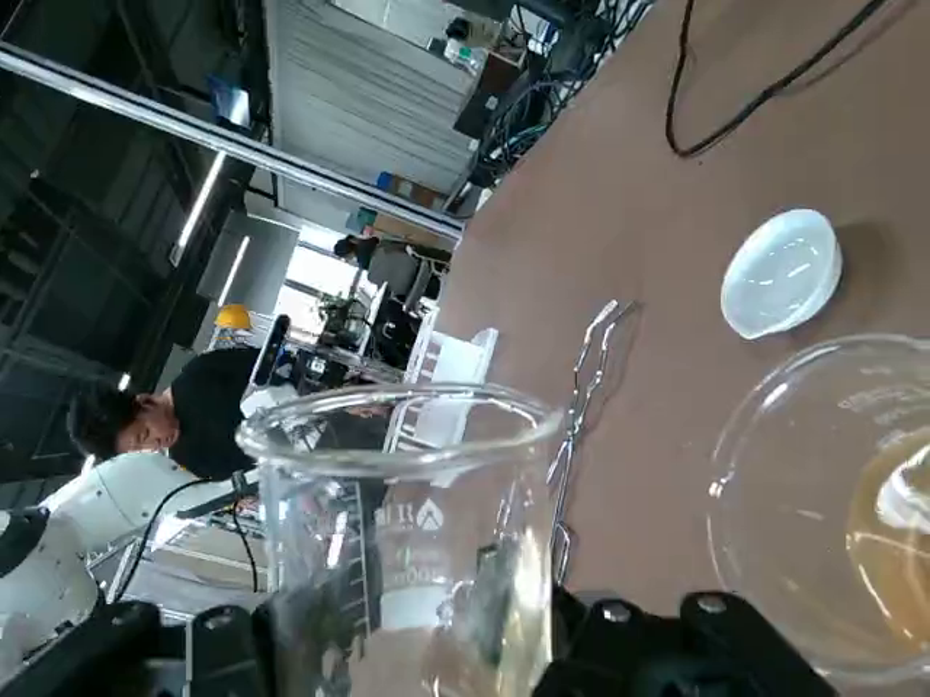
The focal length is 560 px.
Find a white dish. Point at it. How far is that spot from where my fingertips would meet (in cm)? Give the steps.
Where the fingertips would meet: pixel (436, 548), depth ≈ 15.6 cm
White dish: pixel (786, 269), depth ≈ 27.8 cm
Ahead = object depth − fingertip depth = 27.8 − 15.6 = 12.2 cm
Right of the fingertips ≈ 16.8 cm
Down from the fingertips ≈ -9.5 cm
Straight-line distance = √(ahead² + right² + down²) = √(12.2² + 16.8² + (-9.5)²) = 22.8 cm
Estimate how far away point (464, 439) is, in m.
0.140
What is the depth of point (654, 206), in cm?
47.4
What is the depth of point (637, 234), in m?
0.488
